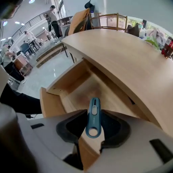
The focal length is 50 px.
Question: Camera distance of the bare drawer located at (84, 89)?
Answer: about 0.201 meters

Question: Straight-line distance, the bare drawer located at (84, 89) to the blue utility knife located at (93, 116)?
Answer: about 0.121 meters

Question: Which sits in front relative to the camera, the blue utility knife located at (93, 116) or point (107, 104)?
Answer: the blue utility knife located at (93, 116)

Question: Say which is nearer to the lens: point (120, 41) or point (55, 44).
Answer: point (120, 41)

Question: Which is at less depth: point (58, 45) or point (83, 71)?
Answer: point (83, 71)

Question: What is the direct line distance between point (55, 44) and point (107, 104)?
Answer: about 2.290 meters

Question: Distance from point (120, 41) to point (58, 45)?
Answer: about 2.019 meters

